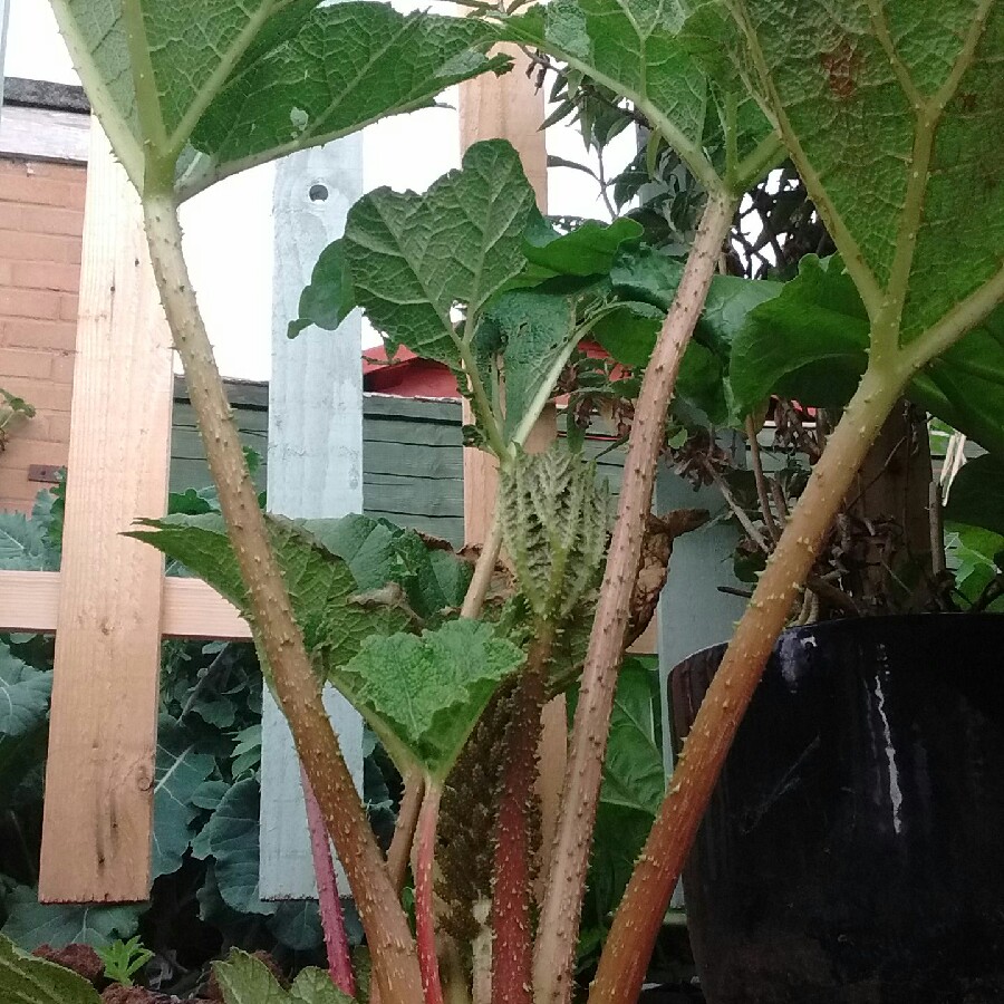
The camera depth at the wooden post located at (480, 469) is 1.61 metres.
Depth comparison of the large green leaf located at (338, 80) and the diagonal wooden batten located at (112, 562): the farther is the diagonal wooden batten.
The white painted wood located at (310, 464) appears at a camera distance of 1.69 metres.
A gripper closing on the white painted wood located at (310, 464) needs an opening of about 0.09 metres.
Judging from the image, the wooden post located at (480, 469) is about 0.81 metres long.
The width of the wooden post located at (480, 469) is 0.08 metres.
The vector from the large green leaf located at (338, 80) to the wooden post located at (480, 469) has a length of 0.48 metres.
